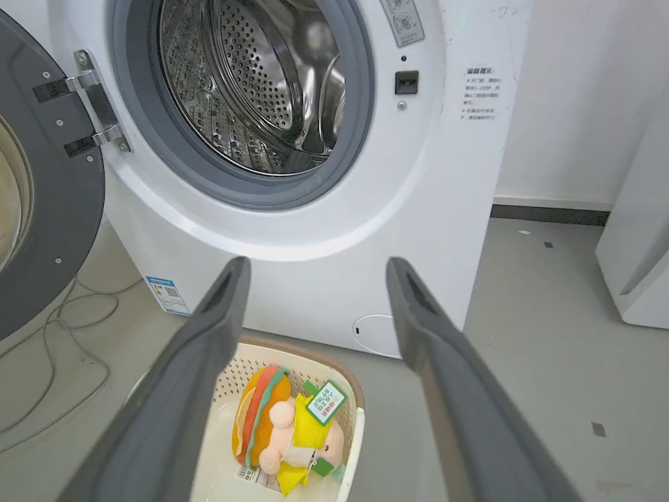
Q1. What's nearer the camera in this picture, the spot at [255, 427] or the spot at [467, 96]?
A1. the spot at [467, 96]

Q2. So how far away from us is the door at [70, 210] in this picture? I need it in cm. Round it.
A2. 45cm

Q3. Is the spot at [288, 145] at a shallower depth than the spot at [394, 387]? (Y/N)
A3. N

